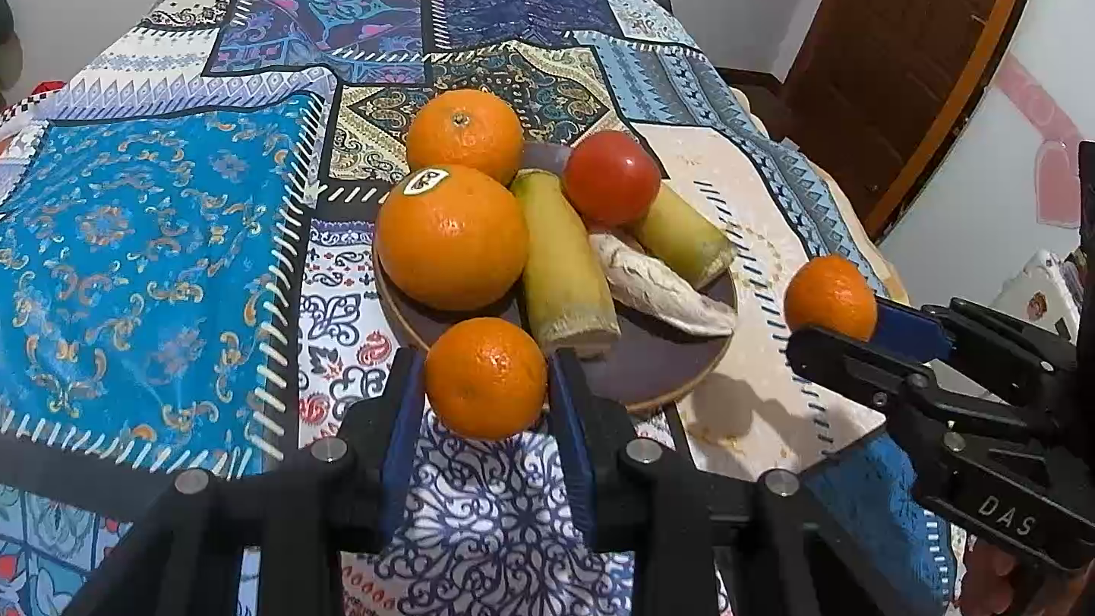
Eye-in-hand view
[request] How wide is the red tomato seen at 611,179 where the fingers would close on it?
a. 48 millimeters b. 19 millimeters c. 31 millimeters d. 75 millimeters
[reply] a
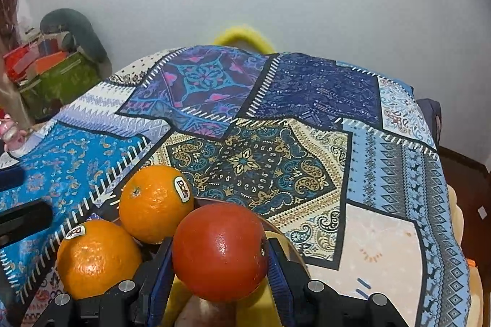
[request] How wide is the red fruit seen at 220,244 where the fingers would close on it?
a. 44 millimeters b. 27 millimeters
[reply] a
